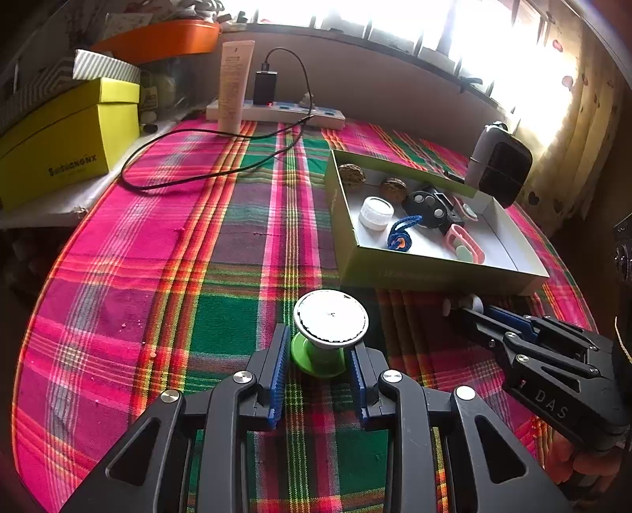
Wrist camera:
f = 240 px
Is the small spool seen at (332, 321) on the right-hand or left-hand side of the cream tube in this picture?
(a) right
(b) left
(a) right
To reach the small spool in this image, which way should the cream tube go vertically?
(a) down
(b) up
(a) down
Direction in the image for moving the cream tube to the box seen at (444, 271)? Pick up or down.
(a) up
(b) down
(b) down
Horizontal direction for moving the small spool to the box seen at (444, 271)? (left/right)
(a) right
(b) left
(a) right
Is the small spool less than 7cm wide from edge to edge?
(a) Yes
(b) No
(a) Yes
For the small spool to reach the cream tube, which depth direction relative to the camera is needed: farther or closer?
(a) farther
(b) closer
(a) farther
Imagine the robot picked up the cream tube and placed it at the box seen at (444, 271). Would it have moved the object closer to the camera or farther from the camera?
(a) closer
(b) farther
(a) closer
